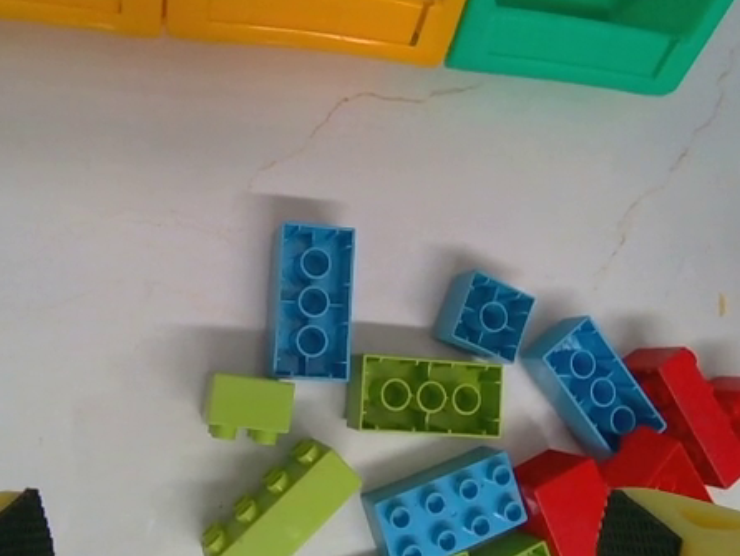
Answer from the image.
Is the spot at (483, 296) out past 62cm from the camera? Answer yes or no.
No
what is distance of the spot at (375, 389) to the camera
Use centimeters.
About 27.6cm
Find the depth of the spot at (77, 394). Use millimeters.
About 253mm
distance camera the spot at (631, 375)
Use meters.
About 0.307m
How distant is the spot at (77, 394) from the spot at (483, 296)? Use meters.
About 0.178m
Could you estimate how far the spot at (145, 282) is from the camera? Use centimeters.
About 26.7cm
